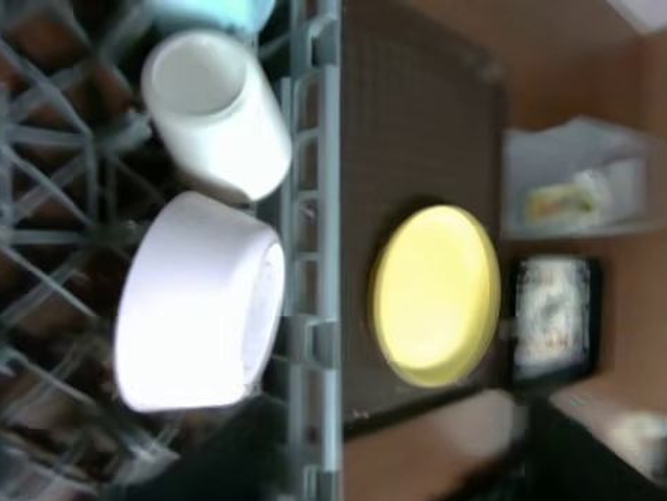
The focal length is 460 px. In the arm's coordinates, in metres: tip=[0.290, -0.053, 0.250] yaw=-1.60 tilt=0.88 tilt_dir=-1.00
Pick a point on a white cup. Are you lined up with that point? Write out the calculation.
White cup: pixel (206, 85)
Spot straight below the gripper: (149, 327)
Error right in the picture ≈ 0.027 m
Error up in the picture ≈ 0.115 m
Picture right, in the arm's axes = (cos(yaw), sin(yaw)) = (cos(-1.60), sin(-1.60)) = (-0.029, -1.000)
Picture up, in the arm's axes = (-sin(yaw), cos(yaw)) = (1.000, -0.029)
Move = error right · picture right + error up · picture up = 0.027 · (-0.029, -1.000) + 0.115 · (1.000, -0.029) = (0.114, -0.030) m
Goal = tip + move = (0.290, -0.053) + (0.114, -0.030) = (0.404, -0.083) m
Length of the move = √(0.114² + (-0.030)²) = 0.118 m
Lined up (within 0.02 m)? 0.118 ≥ 0.02, so no
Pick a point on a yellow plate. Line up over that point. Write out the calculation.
Yellow plate: pixel (435, 302)
Spot straight below the gripper: (149, 327)
Error right in the picture ≈ 0.316 m
Error up in the picture ≈ -0.020 m (measured parallel to the ground, though from here the point appears above the landing spot)
Picture right, in the arm's axes = (cos(yaw), sin(yaw)) = (cos(-1.60), sin(-1.60)) = (-0.029, -1.000)
Picture up, in the arm's axes = (-sin(yaw), cos(yaw)) = (1.000, -0.029)
Move = error right · picture right + error up · picture up = 0.316 · (-0.029, -1.000) + (-0.020) · (1.000, -0.029) = (-0.029, -0.315) m
Goal = tip + move = (0.290, -0.053) + (-0.029, -0.315) = (0.261, -0.368) m
Length of the move = √((-0.029)² + (-0.315)²) = 0.316 m
Lined up already (within 0.02 m)? 0.316 ≥ 0.02, so no
